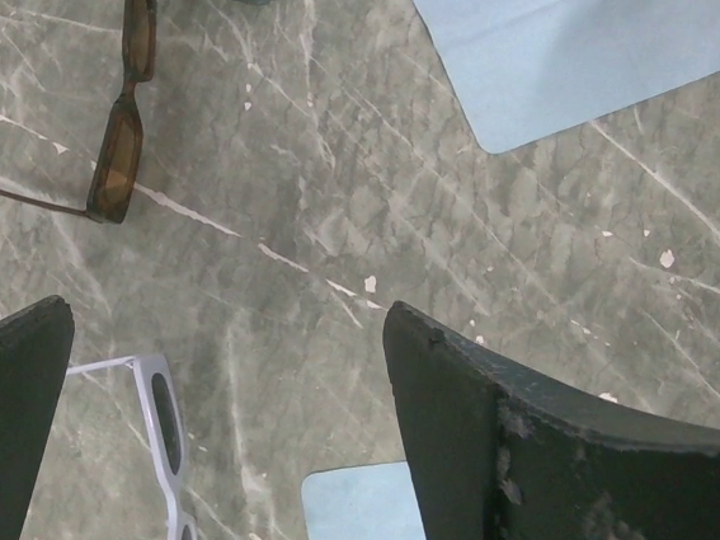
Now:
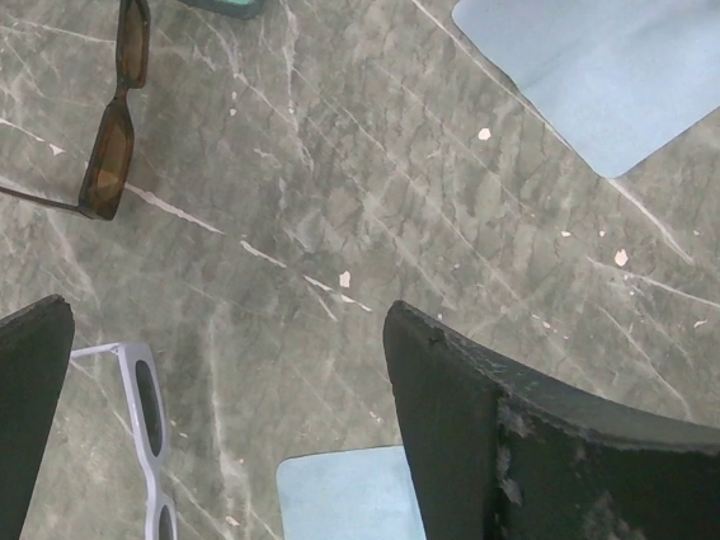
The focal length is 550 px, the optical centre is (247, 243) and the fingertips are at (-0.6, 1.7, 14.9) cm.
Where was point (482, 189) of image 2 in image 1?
[517, 187]
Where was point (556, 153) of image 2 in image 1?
[596, 146]
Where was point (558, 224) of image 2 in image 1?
[598, 223]
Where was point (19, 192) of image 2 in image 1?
[20, 195]
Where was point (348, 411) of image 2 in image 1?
[376, 422]
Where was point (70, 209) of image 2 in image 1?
[76, 213]
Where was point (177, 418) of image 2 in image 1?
[195, 431]
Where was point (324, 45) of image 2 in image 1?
[344, 32]
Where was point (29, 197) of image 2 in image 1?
[31, 200]
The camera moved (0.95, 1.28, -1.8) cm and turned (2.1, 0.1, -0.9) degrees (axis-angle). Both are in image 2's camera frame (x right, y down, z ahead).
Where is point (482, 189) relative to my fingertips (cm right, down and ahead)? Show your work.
In image 1: (517, 187)
Lens distortion: small
Without the rotation = (517, 187) rotated by (-2.1, -0.1, 0.9) degrees = (516, 212)
Parallax in x = 516 - 482 = 34 px
Pixels from centre = 516 - 247 = 269 px
Depth = (focal length · move right - pixels from centre · move ahead) / parallax = (550 · 0.95 - 269 · (-1.8)) / 34 = (522.5 - (-484.2)) / 34 = 1006.7 / 34 = 29.6 cm
Right of the camera = (x - centre x) · depth / focal length = (482 - 247) · 29.6 / 550 = 12.6 cm
Down from the camera = (y - centre y) · depth / focal length = (189 - 243) · 29.6 / 550 = -2.9 cm
Offset = (right, down, depth) - fingertips = (12.6, -2.9, 29.6) - (-0.6, 1.7, 14.9) = (13.2, -4.6, 14.7) cm
Between the fingers? no
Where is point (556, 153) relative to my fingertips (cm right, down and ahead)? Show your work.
In image 1: (596, 146)
Lens distortion: small
Without the rotation = (596, 146) rotated by (-2.1, -0.1, 0.9) degrees = (594, 172)
Parallax in x = 594 - 556 = 38 px
Pixels from centre = 594 - 247 = 347 px
Depth = (focal length · move right - pixels from centre · move ahead) / parallax = (550 · 0.95 - 347 · (-1.8)) / 38 = (522.5 - (-624.6)) / 38 = 1147.1 / 38 = 30.2 cm
Right of the camera ≈ 17.1 cm
Down from the camera ≈ -5.0 cm
Offset = (right, down, depth) - fingertips = (17.1, -5.0, 30.2) - (-0.6, 1.7, 14.9) = (17.7, -6.7, 15.3) cm
Between the fingers? no
